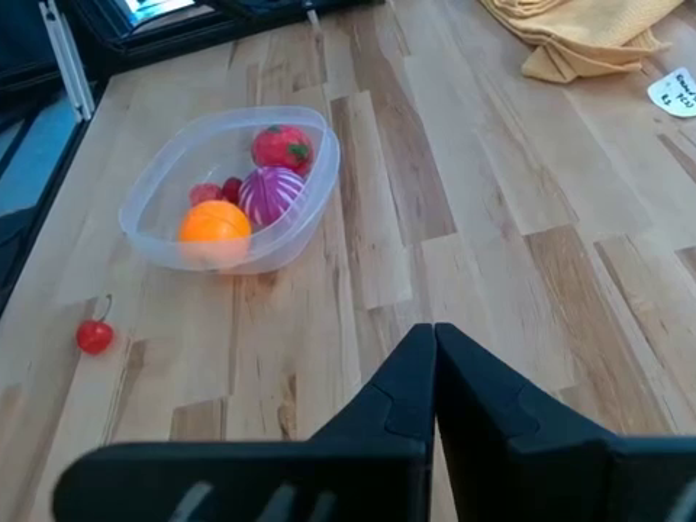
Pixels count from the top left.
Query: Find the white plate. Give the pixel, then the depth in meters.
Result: No white plate in view, so I can't say.
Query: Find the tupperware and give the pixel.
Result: (152, 218)
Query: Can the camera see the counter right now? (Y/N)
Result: Y
